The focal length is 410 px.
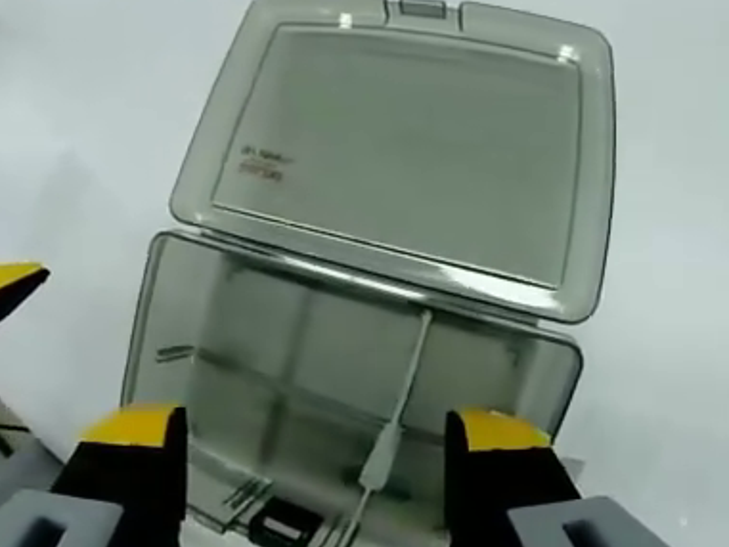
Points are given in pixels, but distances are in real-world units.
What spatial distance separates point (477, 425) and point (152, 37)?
27.7cm

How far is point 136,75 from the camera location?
8.12 inches

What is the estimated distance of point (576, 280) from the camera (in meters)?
0.12

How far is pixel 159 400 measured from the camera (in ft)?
0.54

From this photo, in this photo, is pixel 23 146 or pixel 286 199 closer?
pixel 286 199

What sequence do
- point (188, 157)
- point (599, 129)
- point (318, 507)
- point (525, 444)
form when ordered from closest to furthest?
1. point (525, 444)
2. point (599, 129)
3. point (188, 157)
4. point (318, 507)

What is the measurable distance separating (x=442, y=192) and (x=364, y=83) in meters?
0.06

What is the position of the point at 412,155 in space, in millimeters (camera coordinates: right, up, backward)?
(18, 43, -145)

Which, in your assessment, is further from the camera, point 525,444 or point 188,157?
point 188,157

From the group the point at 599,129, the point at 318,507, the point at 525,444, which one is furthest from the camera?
the point at 318,507

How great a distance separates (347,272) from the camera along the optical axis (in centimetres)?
13.8

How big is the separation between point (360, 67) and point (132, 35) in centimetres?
18.5

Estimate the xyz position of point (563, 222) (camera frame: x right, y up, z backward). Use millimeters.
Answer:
(71, 16, -131)

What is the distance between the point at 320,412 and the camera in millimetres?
173

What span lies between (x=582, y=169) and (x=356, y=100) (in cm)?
9.1

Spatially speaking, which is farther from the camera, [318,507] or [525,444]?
[318,507]

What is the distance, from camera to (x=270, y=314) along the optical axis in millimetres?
180

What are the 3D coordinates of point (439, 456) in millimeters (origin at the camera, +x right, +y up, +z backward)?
(34, -80, -162)

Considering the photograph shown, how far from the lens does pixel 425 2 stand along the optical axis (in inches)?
5.47

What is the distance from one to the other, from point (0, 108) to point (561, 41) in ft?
1.49

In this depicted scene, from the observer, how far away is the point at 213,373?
0.18m

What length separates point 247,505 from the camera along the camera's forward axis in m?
0.15

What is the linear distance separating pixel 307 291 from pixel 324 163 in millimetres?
57
